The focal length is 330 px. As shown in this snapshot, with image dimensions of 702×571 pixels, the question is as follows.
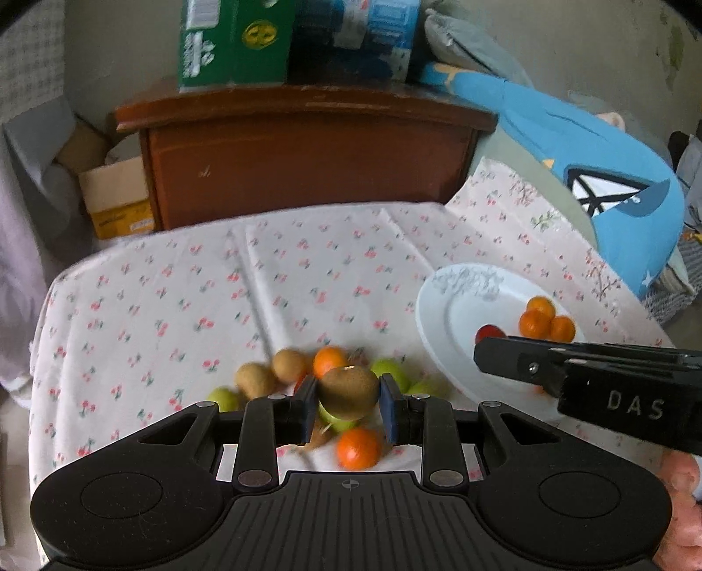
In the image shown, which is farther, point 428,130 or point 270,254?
point 428,130

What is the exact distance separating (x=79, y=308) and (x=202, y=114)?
240 millimetres

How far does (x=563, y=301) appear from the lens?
0.360m

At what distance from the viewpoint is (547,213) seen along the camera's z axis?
36.2 cm

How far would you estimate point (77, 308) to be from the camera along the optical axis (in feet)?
0.834

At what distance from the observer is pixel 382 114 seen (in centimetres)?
34.8

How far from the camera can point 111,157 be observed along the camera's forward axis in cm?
48.7

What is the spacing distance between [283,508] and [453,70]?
654mm

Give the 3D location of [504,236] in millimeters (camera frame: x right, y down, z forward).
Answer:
(219, -95, 429)

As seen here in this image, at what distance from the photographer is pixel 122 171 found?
1.255 ft

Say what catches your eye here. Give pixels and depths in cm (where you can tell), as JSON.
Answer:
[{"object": "plate", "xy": [452, 316], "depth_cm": 32.0}, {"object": "green box", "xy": [232, 44], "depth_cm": 23.6}, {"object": "brown kiwi", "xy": [349, 390], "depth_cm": 14.1}, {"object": "blue cushion", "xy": [614, 176], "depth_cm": 26.2}, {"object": "tomato", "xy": [487, 331]}, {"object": "brown wooden headboard", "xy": [307, 158], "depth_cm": 37.4}]

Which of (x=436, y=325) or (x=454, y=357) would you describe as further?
(x=436, y=325)

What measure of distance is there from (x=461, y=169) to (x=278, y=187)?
0.947 ft

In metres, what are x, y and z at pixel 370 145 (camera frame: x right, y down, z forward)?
(0.024, -0.205, 0.390)

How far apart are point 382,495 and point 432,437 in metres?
0.027

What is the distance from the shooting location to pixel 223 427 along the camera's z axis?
89mm

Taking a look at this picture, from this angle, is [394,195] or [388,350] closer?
[388,350]

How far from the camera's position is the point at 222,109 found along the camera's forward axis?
279mm
